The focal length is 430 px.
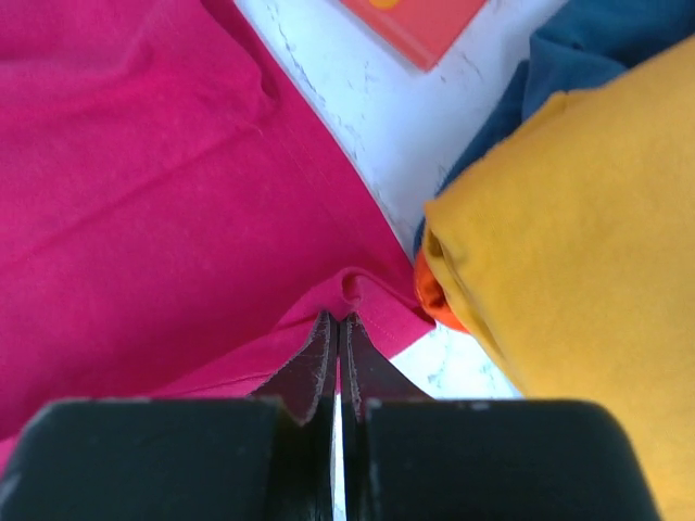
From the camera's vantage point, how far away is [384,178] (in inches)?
7.93

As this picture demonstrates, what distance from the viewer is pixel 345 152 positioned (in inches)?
7.89

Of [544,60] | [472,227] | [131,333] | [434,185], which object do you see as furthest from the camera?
[131,333]

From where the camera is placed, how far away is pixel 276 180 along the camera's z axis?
0.671ft

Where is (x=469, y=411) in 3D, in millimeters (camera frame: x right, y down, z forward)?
(10, 12, 33)

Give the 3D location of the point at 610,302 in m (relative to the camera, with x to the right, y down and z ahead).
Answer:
(0.086, 0.013, 0.136)

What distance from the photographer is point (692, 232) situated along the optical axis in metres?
0.123

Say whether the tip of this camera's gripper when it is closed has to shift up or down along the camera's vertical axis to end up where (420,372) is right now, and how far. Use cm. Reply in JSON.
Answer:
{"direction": "down", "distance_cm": 3.7}

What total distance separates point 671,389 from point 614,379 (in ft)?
0.058

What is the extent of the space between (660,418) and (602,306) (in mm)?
49

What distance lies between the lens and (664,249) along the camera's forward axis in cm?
12.6

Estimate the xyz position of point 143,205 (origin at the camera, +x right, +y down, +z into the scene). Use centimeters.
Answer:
(-10.0, -2.8, 21.0)

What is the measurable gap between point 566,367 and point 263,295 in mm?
138

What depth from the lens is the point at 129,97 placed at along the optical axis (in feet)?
0.650

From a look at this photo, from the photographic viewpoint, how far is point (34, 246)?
0.215m

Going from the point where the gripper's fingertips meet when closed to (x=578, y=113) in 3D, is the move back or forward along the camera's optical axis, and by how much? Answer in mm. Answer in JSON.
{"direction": "back", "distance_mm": 24}

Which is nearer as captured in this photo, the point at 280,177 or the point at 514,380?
the point at 514,380

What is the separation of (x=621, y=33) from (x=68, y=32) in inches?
9.36

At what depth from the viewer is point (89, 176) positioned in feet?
0.674

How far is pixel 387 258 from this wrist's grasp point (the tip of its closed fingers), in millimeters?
64

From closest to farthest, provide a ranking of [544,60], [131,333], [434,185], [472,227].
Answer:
1. [472,227]
2. [544,60]
3. [434,185]
4. [131,333]

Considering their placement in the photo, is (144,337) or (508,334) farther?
(144,337)

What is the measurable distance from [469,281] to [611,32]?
0.374ft

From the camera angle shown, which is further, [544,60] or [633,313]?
[544,60]

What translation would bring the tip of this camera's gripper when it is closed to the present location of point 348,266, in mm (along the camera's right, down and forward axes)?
(3, -18, 58)

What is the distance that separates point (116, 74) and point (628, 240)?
0.704 ft

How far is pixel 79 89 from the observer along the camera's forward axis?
19.3 centimetres
